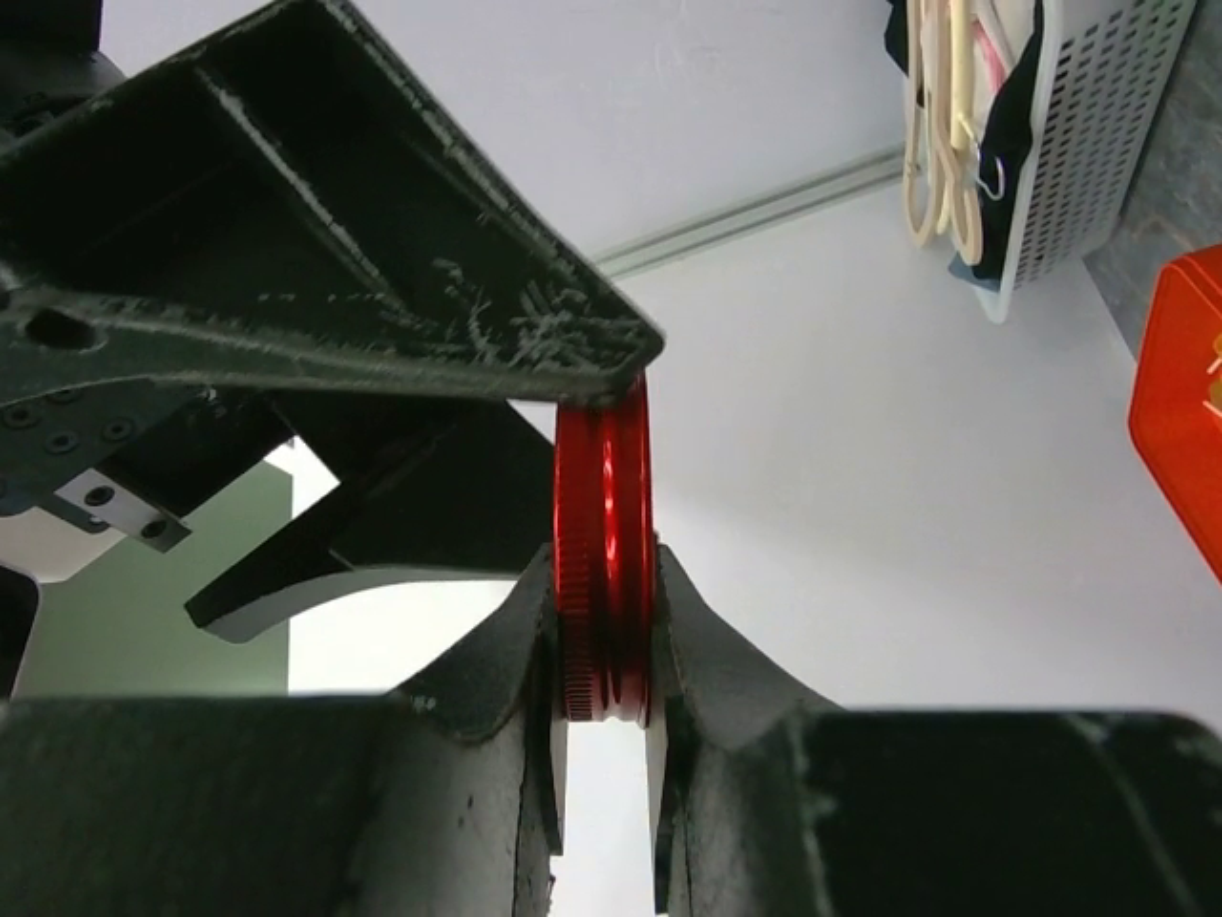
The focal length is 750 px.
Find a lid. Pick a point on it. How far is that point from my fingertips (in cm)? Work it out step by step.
Where the fingertips would meet: at (614, 555), depth ≈ 14.9 cm
Lid: at (608, 535), depth ≈ 10.1 cm
Ahead = object depth - fingertip depth = 10.1 - 14.9 = -4.8 cm
Right of the fingertips ≈ 0.0 cm
Down from the fingertips ≈ -0.9 cm
Distance = √(ahead² + right² + down²) = √((-4.8)² + 0.0² + (-0.9)²) = 4.9 cm
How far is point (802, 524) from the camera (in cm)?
72.4
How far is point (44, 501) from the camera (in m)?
0.161
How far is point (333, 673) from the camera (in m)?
0.847
